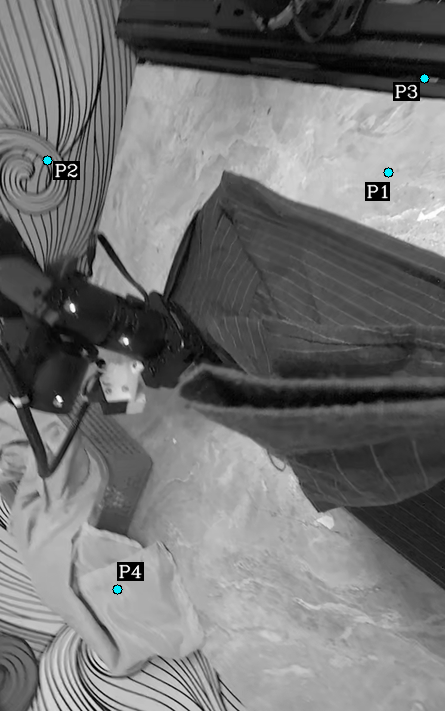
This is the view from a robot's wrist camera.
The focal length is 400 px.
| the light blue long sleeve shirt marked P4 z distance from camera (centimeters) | 52.8 |
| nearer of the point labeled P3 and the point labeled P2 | point labeled P3 |
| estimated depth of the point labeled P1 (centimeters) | 39.7 |
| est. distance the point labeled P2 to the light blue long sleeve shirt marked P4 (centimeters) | 67.1 |
